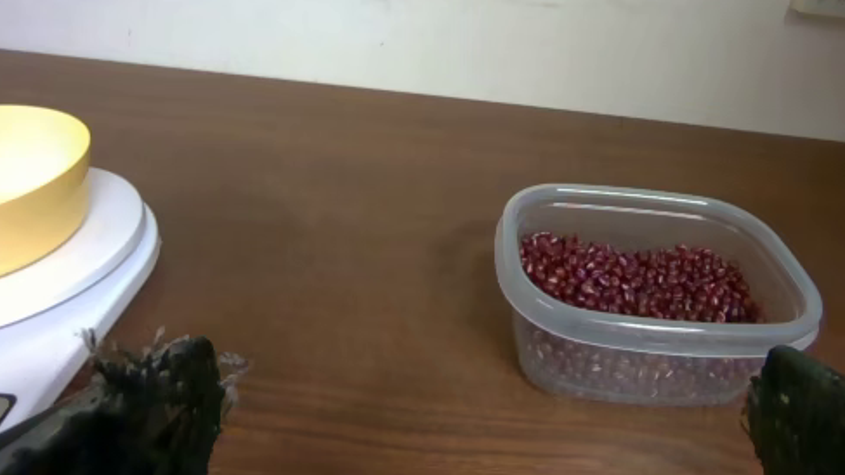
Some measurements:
**Could you tell me whether the bowl at 604,356 would fit into a gap 400 millimetres wide?
(A) No
(B) Yes**
B

